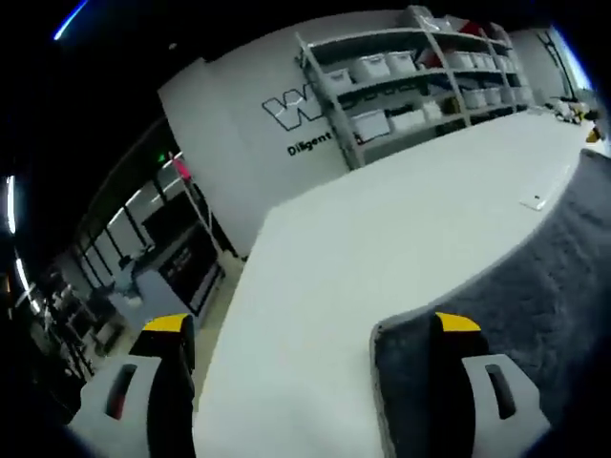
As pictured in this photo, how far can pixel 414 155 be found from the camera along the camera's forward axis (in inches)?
22.65

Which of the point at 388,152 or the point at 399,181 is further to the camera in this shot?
the point at 388,152

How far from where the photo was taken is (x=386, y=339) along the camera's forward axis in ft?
0.424

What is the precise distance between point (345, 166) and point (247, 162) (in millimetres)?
1114

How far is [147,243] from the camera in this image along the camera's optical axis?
2847 mm

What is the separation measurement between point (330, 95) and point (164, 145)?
2.594 metres

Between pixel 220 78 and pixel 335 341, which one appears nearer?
pixel 335 341

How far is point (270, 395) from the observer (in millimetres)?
129

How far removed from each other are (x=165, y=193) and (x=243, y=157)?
5.624ft

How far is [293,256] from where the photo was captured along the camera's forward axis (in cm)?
34.5

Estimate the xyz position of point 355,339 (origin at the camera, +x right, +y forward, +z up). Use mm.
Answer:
(40, 155, -97)

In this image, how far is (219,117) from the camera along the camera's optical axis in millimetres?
1810

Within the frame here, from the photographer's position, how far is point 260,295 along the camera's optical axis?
0.280m

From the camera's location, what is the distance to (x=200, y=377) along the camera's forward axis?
100.7 centimetres

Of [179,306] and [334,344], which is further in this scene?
[179,306]

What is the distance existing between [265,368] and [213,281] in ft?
6.707

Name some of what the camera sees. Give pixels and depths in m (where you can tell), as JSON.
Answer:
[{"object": "white desk", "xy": [382, 239], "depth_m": 0.271}, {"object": "grey towel", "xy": [535, 286]}, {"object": "small tag", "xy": [532, 201]}]

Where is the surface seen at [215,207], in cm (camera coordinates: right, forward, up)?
(-107.7, 214.8, 23.7)
